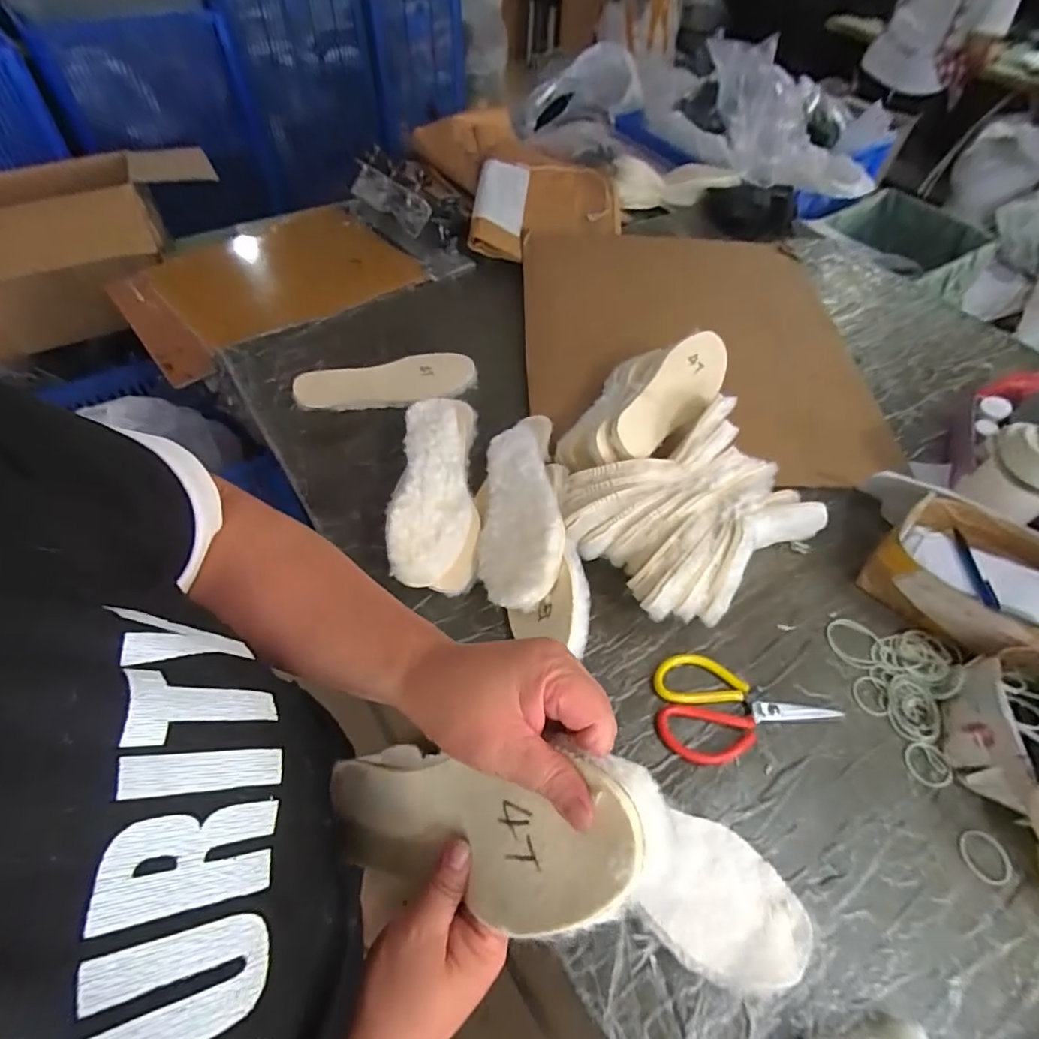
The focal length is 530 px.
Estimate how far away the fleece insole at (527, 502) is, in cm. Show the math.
Edges: (535, 416), (515, 610)
True span ≈ 22.8 cm
Span in the image = √((535 − 515)² + (610 − 416)²) = 195 px
Depth = focal length × true span ÷ span in the image = 530 × 22.8 ÷ 195 = 62.0 cm
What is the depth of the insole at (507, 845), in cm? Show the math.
Edges: (336, 814), (643, 835)
True span ≈ 17.8 cm
Span in the image = √((643 − 336)² + (835 − 814)²) = 308 px
Depth = focal length × true span ÷ span in the image = 530 × 17.8 ÷ 308 = 30.6 cm
